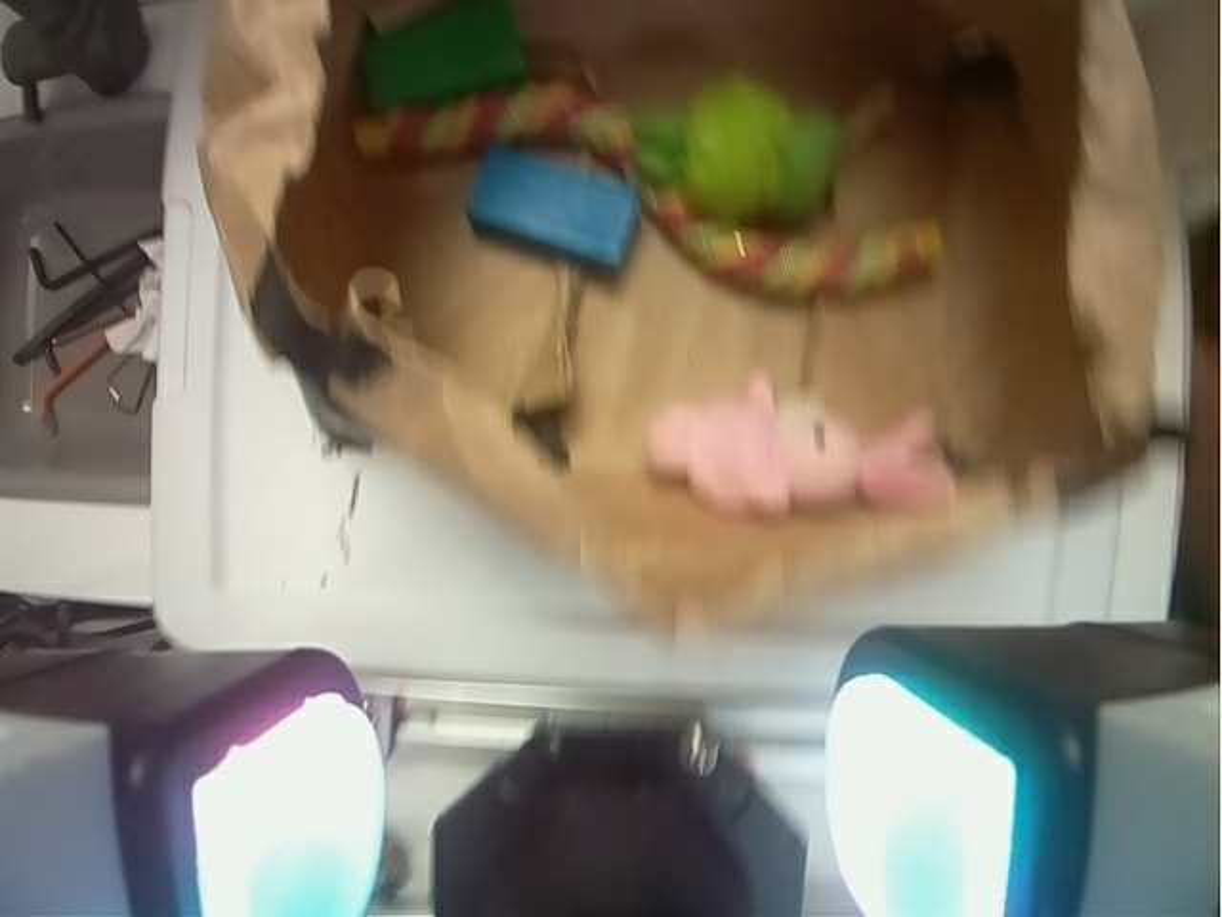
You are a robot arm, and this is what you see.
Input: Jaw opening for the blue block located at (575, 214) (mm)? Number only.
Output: 35
